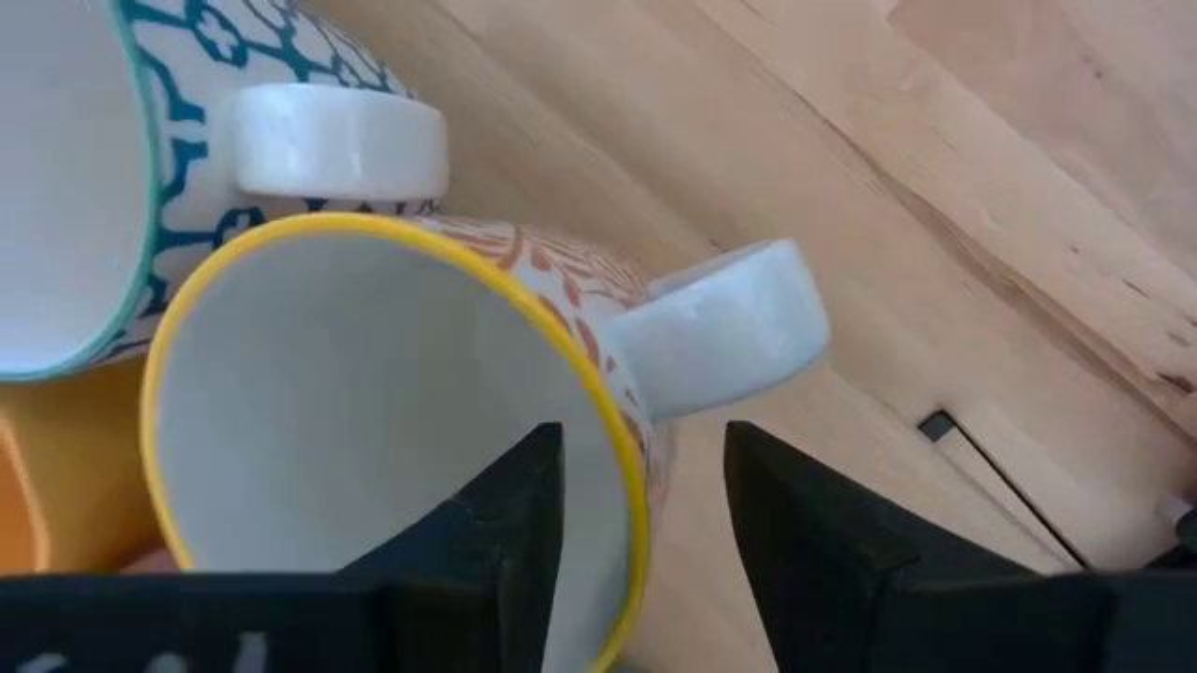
in camera coordinates (x right, y down, z forward), what is the position of the mug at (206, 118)? use inches.
Answer:
(-2.4, -1.4, 3.7)
What is the position of the handle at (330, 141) expressed in the camera frame? Axes: x right, y down, z forward. Answer in inches.
Answer:
(-1.7, -1.3, 3.8)
